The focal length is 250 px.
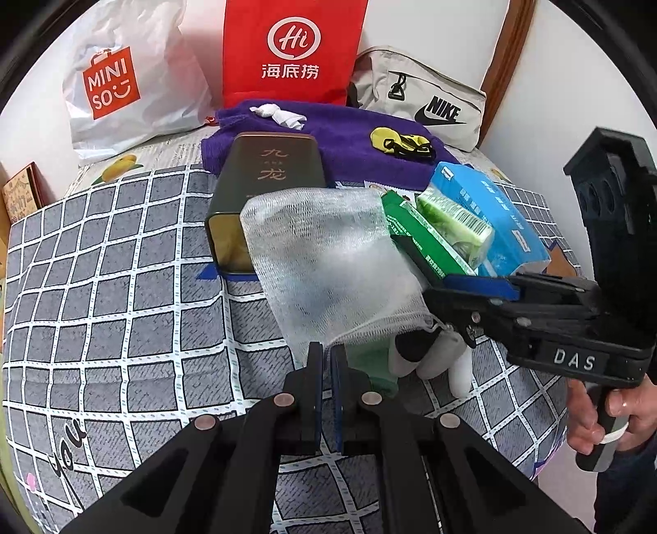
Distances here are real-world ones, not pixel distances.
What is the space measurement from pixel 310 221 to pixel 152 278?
13.4 cm

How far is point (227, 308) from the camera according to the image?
6.29 inches

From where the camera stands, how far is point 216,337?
0.490ft

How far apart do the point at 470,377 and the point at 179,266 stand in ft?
0.775

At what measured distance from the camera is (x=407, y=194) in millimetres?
280

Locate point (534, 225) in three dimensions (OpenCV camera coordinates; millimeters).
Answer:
(398, -115, 345)

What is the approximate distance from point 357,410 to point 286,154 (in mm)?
180

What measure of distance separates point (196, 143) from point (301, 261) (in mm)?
301

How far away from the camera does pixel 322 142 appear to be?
0.985 feet

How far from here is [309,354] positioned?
10.7 centimetres

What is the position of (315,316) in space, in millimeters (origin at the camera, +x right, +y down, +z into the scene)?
(-5, 16, 131)

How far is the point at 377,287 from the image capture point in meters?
0.142

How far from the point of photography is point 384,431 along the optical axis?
0.204ft

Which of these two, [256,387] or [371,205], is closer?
[256,387]

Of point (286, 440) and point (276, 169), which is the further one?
point (276, 169)

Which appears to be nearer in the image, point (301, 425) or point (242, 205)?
point (301, 425)

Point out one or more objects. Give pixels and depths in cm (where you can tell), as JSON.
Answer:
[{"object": "checked bedspread", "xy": [103, 288]}, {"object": "dark green tin", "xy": [263, 181], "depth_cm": 15.3}, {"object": "white mesh pouch", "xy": [329, 263]}]

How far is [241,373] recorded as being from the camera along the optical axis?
13.5 centimetres
